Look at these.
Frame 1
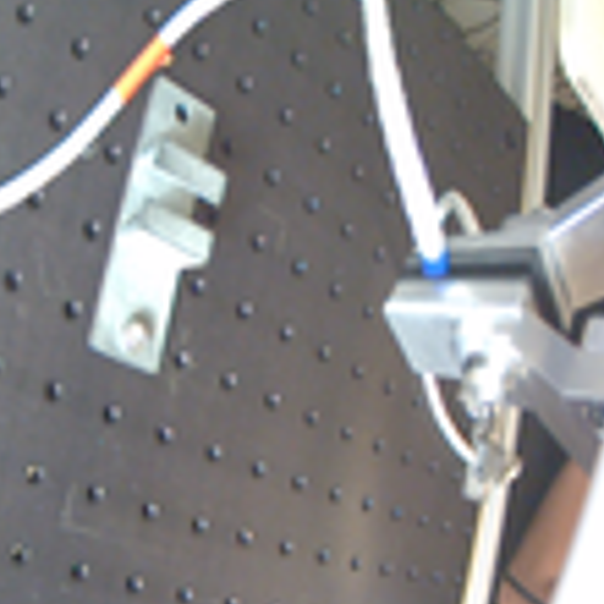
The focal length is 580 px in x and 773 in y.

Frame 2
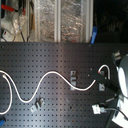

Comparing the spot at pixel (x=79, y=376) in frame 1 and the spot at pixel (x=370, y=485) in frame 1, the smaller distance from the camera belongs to the spot at pixel (x=79, y=376) in frame 1.
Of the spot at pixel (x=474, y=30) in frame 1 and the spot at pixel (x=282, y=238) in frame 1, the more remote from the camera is the spot at pixel (x=474, y=30) in frame 1.
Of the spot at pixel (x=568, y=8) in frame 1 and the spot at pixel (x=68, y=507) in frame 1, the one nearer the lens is the spot at pixel (x=68, y=507) in frame 1.
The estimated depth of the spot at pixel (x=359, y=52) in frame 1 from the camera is 305 mm.
